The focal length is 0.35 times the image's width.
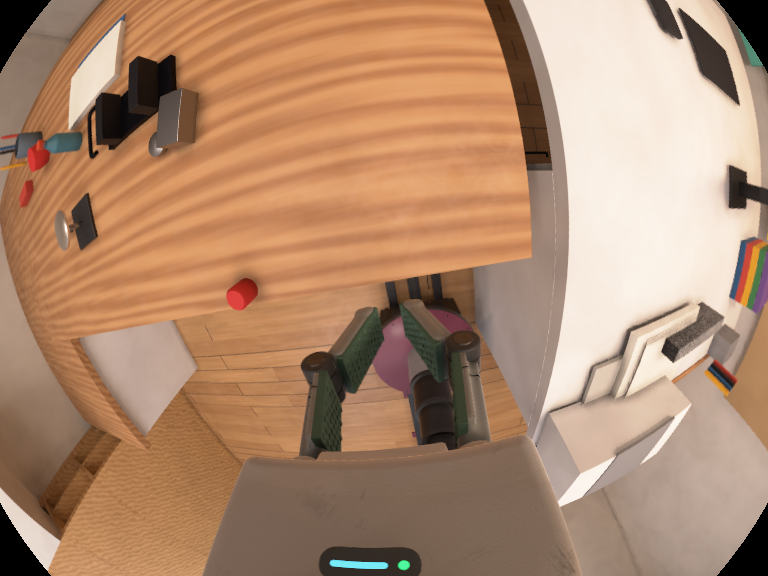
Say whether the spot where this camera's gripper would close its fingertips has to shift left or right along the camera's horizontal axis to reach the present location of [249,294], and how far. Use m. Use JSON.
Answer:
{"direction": "left", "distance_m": 0.237}

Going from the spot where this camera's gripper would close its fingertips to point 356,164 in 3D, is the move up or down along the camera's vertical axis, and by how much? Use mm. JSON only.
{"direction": "up", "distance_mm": 209}

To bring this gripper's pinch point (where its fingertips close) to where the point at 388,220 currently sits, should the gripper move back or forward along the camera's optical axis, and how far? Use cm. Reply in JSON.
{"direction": "forward", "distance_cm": 24.4}

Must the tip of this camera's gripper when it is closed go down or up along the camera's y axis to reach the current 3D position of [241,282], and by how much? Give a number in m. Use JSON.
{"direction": "up", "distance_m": 0.034}

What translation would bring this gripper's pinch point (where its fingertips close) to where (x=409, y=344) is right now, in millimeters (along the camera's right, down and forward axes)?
(103, 214, 941)

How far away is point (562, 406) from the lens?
605 mm

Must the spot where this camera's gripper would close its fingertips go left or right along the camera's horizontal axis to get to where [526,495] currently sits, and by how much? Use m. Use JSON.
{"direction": "right", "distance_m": 0.023}

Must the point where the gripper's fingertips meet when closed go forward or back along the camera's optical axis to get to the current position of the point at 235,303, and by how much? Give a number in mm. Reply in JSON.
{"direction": "forward", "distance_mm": 250}

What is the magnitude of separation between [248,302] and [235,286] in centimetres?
3.6

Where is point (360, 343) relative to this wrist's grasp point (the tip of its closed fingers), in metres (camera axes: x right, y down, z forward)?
(-0.017, 0.005, -0.021)

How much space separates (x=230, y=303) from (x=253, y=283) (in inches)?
2.25

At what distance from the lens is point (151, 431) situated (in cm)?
121.2

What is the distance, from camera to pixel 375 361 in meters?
1.136

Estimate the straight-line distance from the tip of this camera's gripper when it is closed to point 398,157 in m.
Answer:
0.301

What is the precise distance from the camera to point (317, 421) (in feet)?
0.275

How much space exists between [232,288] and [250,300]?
0.130 ft

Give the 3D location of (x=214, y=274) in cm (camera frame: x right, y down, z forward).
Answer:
(-32.7, -2.6, 44.0)

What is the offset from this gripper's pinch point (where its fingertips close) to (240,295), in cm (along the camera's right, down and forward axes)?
(-24.5, -1.1, 24.4)

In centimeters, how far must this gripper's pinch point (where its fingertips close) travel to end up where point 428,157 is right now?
30.7

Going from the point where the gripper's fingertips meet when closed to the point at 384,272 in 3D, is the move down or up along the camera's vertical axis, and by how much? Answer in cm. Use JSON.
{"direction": "up", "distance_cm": 4.9}
